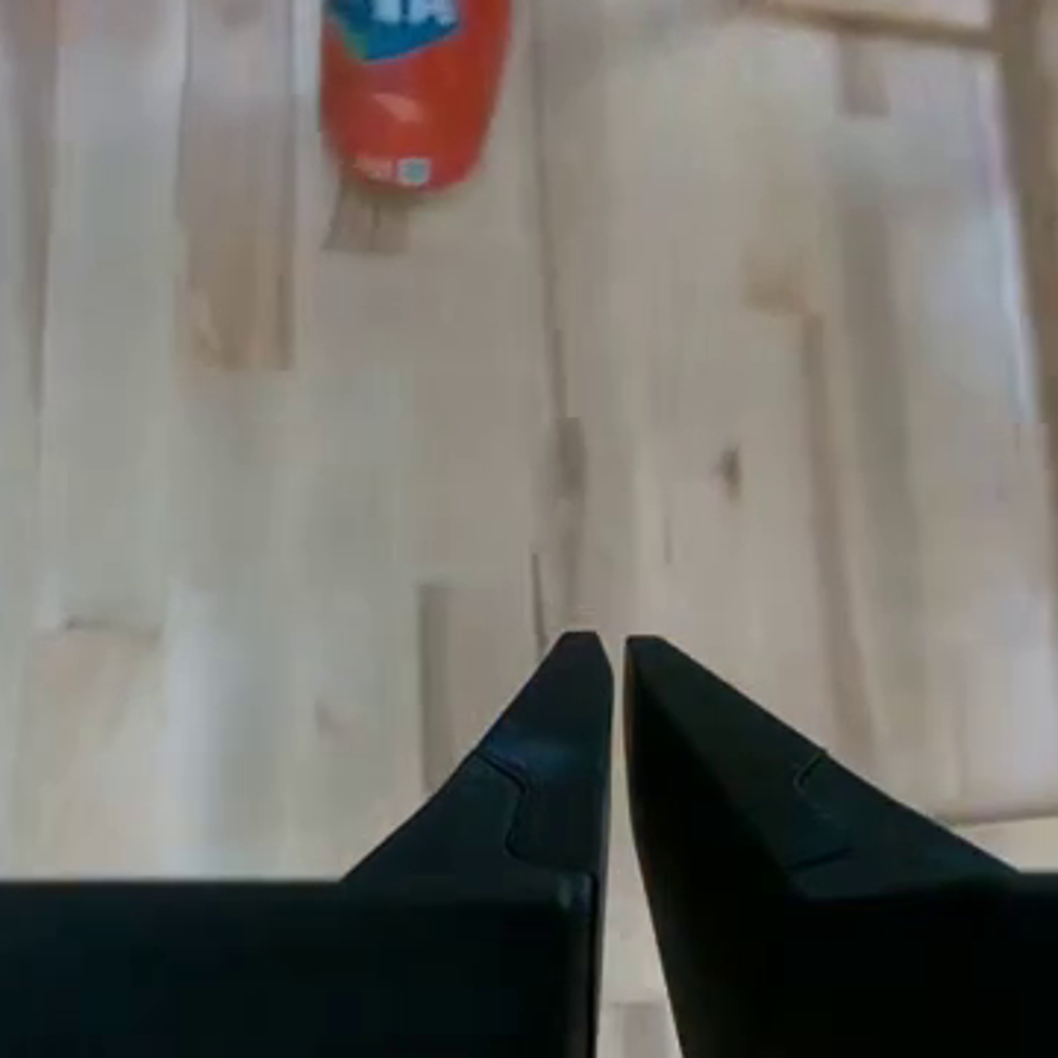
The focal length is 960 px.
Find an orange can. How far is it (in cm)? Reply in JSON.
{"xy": [409, 48], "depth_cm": 31.1}
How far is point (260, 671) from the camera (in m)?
0.33
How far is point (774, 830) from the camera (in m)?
0.06
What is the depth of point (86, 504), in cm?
33.0
